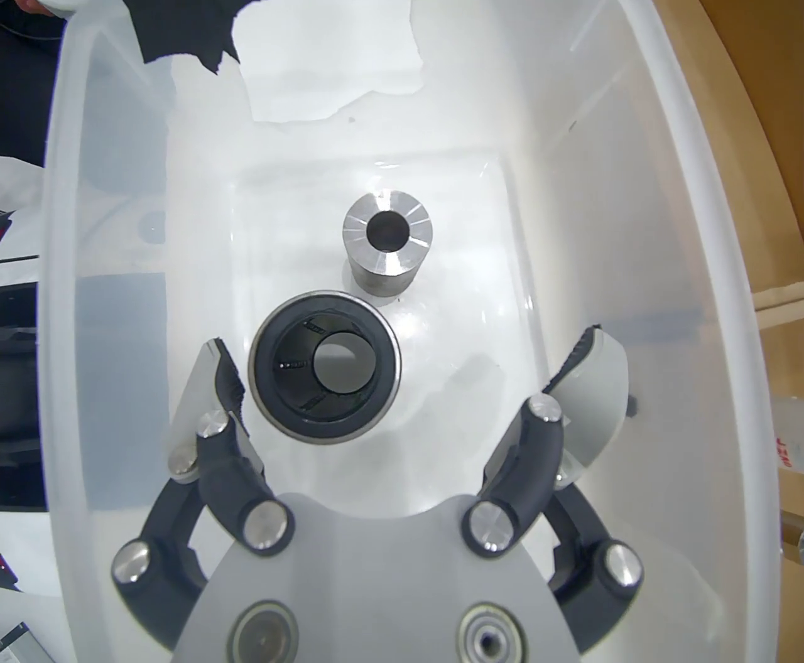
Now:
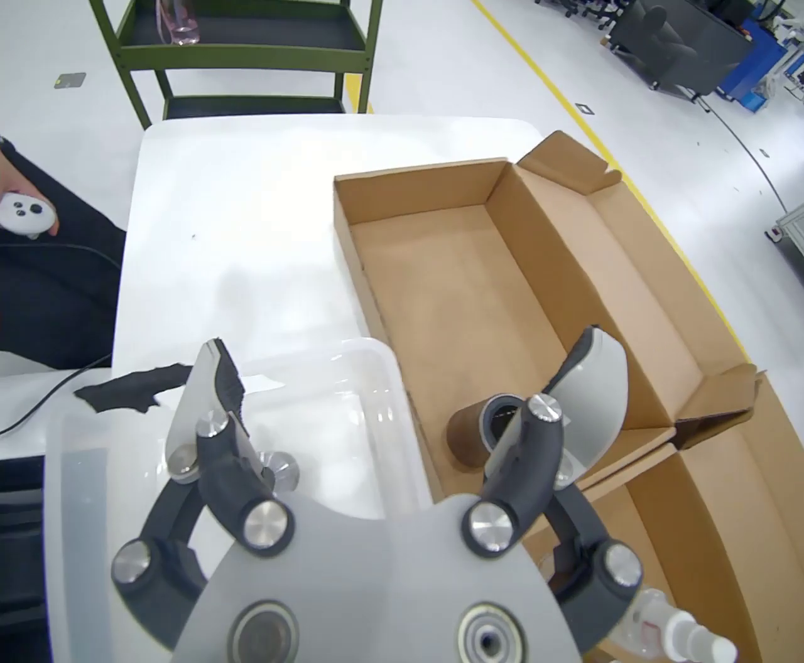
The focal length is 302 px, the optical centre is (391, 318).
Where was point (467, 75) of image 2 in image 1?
out of view
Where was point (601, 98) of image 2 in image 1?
out of view
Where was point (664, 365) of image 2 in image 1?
out of view
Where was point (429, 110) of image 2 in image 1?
out of view
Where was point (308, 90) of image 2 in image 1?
out of view
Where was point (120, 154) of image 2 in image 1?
out of view
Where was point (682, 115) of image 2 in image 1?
out of view
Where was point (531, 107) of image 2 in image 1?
out of view
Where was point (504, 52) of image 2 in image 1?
out of view
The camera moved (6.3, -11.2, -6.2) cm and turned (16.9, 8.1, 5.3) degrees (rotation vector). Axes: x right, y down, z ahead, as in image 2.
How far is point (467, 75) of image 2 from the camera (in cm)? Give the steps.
In image 1: out of view, so can't triangulate
Estimated depth ≈ 178.6 cm
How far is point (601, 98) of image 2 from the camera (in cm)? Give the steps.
In image 1: out of view, so can't triangulate
Estimated depth ≈ 199.9 cm
